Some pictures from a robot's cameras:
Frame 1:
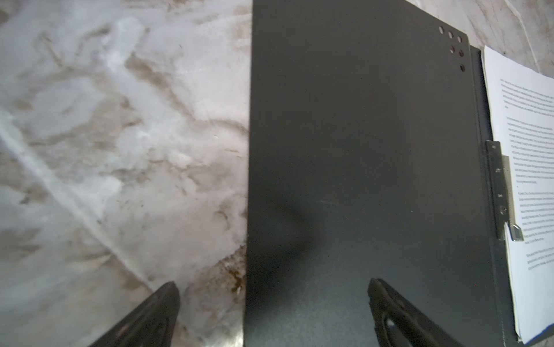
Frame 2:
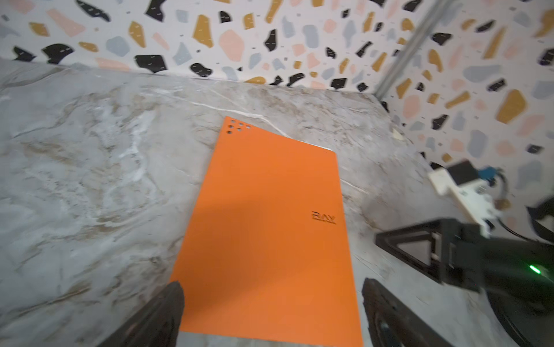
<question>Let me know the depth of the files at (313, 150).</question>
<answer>about 396 millimeters</answer>
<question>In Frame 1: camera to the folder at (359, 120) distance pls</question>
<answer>about 143 millimeters</answer>
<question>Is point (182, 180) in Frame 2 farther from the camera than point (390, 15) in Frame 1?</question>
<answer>yes</answer>
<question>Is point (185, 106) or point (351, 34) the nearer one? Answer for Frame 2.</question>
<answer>point (185, 106)</answer>
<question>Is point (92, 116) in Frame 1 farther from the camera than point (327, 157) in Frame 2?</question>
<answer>no</answer>
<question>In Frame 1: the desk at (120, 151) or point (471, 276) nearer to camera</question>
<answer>the desk at (120, 151)</answer>
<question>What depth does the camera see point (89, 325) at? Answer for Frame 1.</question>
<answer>about 81 millimeters</answer>
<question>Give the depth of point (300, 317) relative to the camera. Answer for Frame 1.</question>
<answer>about 113 millimeters</answer>
